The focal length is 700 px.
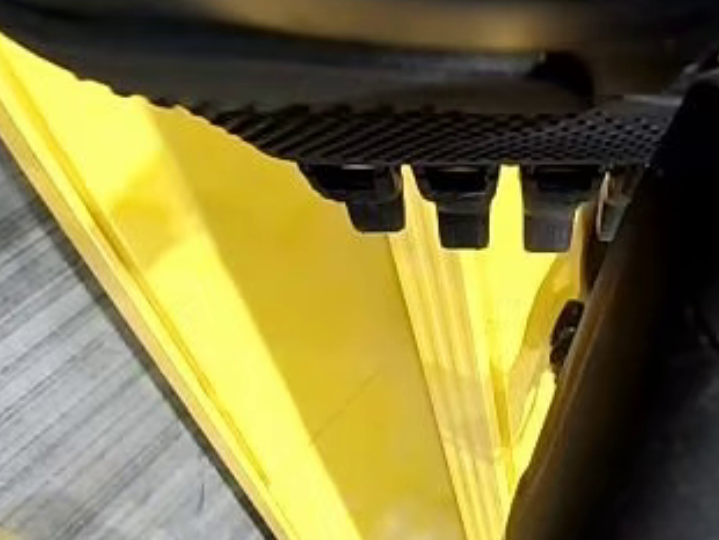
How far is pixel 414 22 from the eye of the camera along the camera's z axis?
0.162 ft

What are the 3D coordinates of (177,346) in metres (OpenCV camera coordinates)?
(-0.156, 0.069, 0.682)

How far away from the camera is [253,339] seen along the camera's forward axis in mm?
728

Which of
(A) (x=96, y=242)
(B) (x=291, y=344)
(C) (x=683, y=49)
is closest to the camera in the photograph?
(C) (x=683, y=49)

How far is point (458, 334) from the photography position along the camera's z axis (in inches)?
14.16

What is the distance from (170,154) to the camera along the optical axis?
621 mm

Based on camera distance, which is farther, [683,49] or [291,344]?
[291,344]

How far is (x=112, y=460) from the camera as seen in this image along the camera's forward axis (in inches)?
34.71

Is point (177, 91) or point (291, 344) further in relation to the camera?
point (291, 344)

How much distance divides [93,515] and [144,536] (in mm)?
86

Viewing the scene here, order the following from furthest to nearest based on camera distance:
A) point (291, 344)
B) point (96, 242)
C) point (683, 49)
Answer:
point (291, 344) → point (96, 242) → point (683, 49)

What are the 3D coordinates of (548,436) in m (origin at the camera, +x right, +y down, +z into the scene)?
(0.021, 0.019, 0.077)

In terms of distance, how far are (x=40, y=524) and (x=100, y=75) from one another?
2.927 feet

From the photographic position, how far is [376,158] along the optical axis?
0.116 meters

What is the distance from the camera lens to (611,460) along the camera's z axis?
6.2 cm

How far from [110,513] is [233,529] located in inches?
8.14

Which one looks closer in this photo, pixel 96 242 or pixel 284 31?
pixel 284 31

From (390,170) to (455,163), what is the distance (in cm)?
3.3

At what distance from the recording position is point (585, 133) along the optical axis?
9.4 cm

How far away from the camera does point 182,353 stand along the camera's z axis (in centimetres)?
68.6

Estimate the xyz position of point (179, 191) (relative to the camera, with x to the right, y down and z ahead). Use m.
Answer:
(-0.142, -0.064, 0.634)

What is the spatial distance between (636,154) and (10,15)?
0.076m

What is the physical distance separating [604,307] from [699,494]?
19mm
